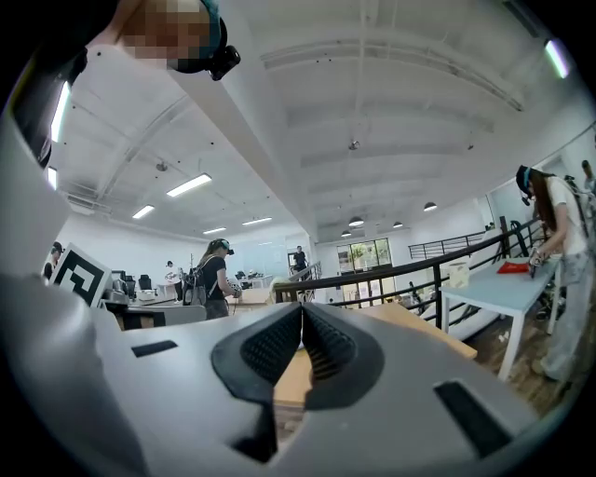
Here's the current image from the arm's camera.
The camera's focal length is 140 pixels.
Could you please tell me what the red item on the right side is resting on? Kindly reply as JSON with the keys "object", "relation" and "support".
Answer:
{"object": "red item", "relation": "on", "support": "light-coloured table"}
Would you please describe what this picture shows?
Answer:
A fisheye view from a gripper shows a bright, white-walled indoor workspace with several people, some wearing head-mounted gear, working at tables near a dark railing.
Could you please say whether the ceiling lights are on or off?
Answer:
The ceiling lights are on.
For this image, determine the depth of the table at 410,320. Report lengths in m. Just the number.
Answer:
0.62
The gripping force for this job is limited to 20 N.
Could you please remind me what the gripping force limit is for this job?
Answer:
20 N
How far is point 323,106 from me, looking through this camera? Report lengths in m. Just the number.
Answer:
1.91
